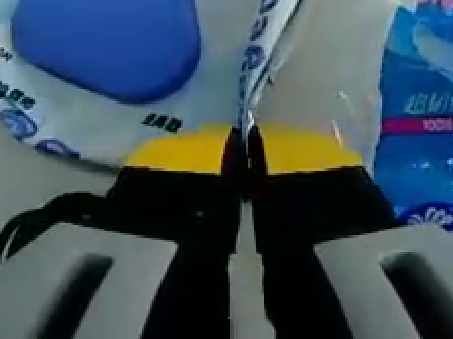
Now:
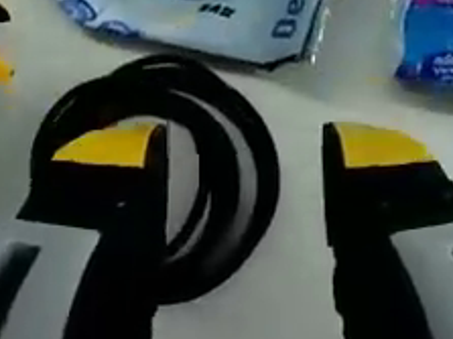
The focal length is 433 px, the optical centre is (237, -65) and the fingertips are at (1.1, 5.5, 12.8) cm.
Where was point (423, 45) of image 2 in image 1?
[393, 196]
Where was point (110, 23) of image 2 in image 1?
[47, 142]
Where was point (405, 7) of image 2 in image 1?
[373, 140]
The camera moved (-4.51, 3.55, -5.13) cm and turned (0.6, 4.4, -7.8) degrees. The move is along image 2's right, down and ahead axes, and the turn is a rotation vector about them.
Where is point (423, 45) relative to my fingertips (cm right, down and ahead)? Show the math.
Match in image 1: (393, 196)
Lens distortion: too large to triangulate
Estimated depth ≈ 14.9 cm
Right of the camera ≈ 7.0 cm
Down from the camera ≈ 4.2 cm
Offset = (right, down, depth) − fingertips = (7.0, 4.2, 14.9) − (1.1, 5.5, 12.8) = (5.9, -1.3, 2.1) cm
If I closed now, would that point be between the fingertips? no
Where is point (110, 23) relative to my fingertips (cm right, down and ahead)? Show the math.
Match in image 1: (47, 142)
Lens distortion: too large to triangulate
Estimated depth ≈ 21.0 cm
Right of the camera ≈ -6.5 cm
Down from the camera ≈ 4.5 cm
Offset = (right, down, depth) − fingertips = (-6.5, 4.5, 21.0) − (1.1, 5.5, 12.8) = (-7.6, -1.0, 8.2) cm
If I closed now, would that point be between the fingertips? no
